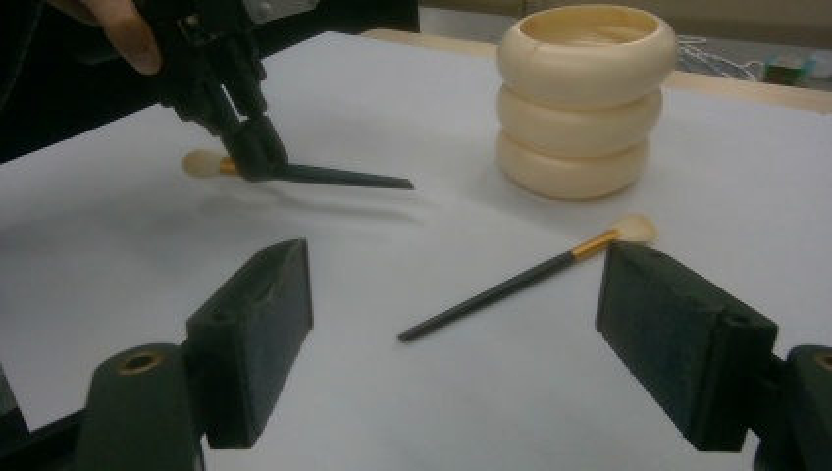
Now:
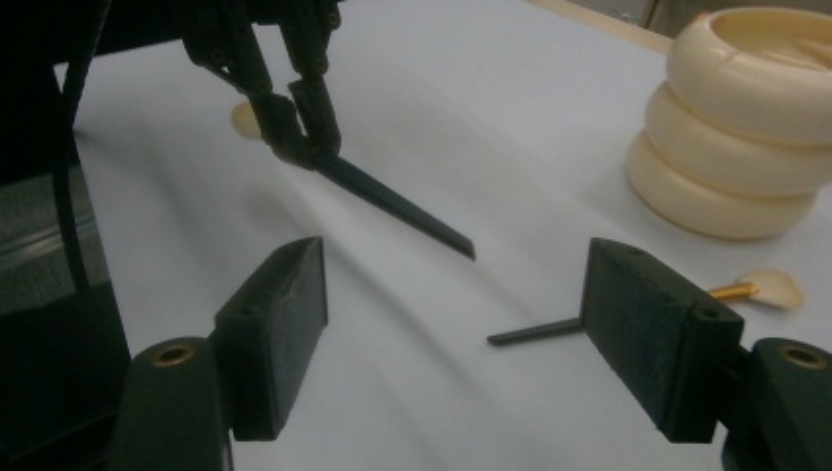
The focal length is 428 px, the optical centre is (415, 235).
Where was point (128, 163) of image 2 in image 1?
[20, 270]
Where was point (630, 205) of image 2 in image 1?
[510, 191]
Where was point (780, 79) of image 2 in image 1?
[575, 58]
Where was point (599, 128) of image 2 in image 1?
[473, 134]
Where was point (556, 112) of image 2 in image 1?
[434, 129]
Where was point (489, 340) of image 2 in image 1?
[399, 337]
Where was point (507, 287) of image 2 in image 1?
[412, 288]
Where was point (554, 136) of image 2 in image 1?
[435, 149]
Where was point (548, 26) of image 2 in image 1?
[417, 59]
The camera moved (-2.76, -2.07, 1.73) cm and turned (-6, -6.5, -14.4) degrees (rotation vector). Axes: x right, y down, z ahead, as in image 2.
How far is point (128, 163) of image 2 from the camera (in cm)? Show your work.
Match in image 1: (20, 270)
Lens distortion: small
With the camera's turn undone = (20, 270) rotated by (6, 6.5, 14.4) degrees = (107, 139)
Parallax in y = 139 − 163 = -24 px
Pixels from centre = 139 − 235 = -96 px
Depth = (focal length × move down − pixels from centre × move ahead) ÷ parallax = (428 × (-2.07) − (-96) × 1.73) ÷ (-24) = (-885.96 − (-166.08)) ÷ (-24) = -719.88 ÷ (-24) = 30.0 cm
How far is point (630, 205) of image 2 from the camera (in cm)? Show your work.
Match in image 1: (510, 191)
Lens distortion: small
With the camera's turn undone = (510, 191) rotated by (6, 6.5, 14.4) degrees = (578, 176)
Parallax in x = 578 − 630 = -52 px
Pixels from centre = 578 − 415 = 163 px
Depth = (focal length × move right − pixels from centre × move ahead) ÷ parallax = (428 × (-2.76) − 163 × 1.73) ÷ (-52) = (-1181.28 − 281.99) ÷ (-52) = -1463.27 ÷ (-52) = 28.1 cm
